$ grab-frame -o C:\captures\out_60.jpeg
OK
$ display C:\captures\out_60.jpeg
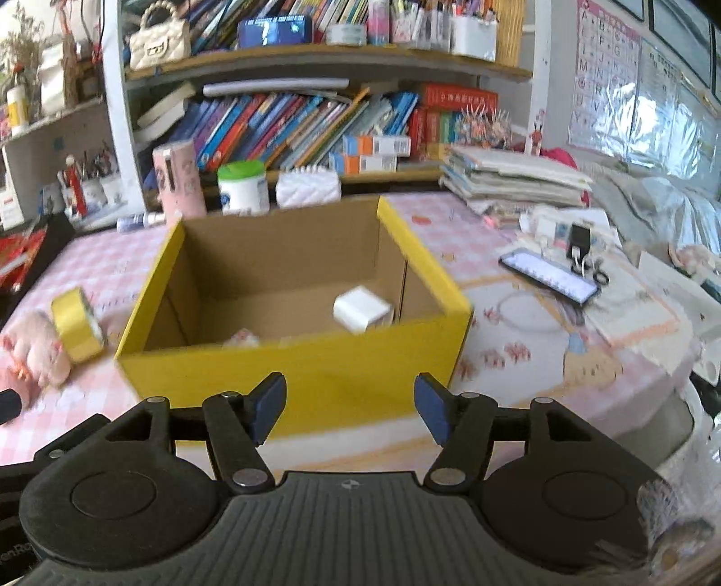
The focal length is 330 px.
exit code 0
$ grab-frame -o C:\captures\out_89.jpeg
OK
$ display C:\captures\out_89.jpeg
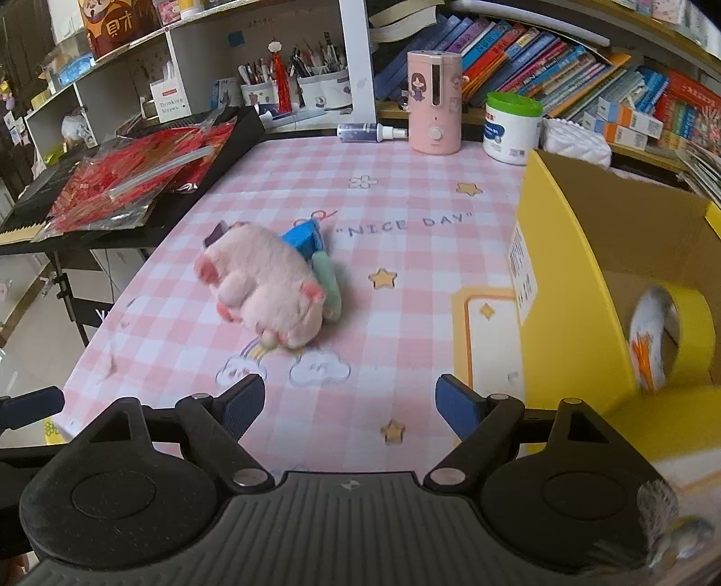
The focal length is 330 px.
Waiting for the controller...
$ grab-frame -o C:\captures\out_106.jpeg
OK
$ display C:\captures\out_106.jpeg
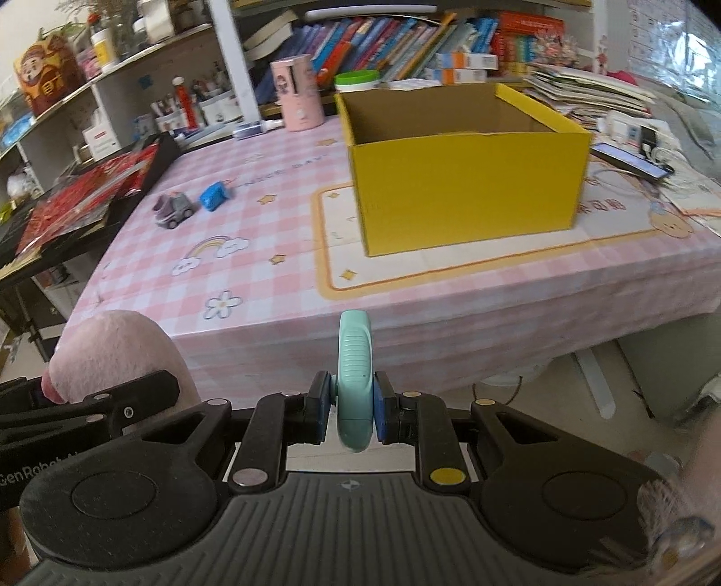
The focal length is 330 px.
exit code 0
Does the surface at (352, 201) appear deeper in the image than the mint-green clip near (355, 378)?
yes

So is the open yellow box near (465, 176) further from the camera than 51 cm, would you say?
no

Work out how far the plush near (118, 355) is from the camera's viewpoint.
about 13.2 cm

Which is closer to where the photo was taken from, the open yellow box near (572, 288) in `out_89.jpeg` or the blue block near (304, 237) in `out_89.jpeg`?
the open yellow box

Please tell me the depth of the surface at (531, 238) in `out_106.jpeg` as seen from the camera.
about 31.6 cm

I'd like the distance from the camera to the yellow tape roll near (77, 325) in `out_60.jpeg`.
about 27.9 cm

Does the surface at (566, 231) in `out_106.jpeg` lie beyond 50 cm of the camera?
no

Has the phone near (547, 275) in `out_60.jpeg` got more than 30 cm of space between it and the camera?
yes

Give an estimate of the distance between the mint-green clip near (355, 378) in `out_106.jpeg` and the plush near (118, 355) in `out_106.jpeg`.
about 11.3 cm

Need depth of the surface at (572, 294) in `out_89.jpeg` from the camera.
about 15.4 cm

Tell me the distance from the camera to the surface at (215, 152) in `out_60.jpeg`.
about 65.6 cm

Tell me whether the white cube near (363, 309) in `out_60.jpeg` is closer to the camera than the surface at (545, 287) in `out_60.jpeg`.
yes

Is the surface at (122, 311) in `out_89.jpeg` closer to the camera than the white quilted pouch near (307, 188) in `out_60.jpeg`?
yes

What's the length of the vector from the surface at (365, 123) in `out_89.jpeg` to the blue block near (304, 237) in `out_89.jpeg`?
about 34.3 cm

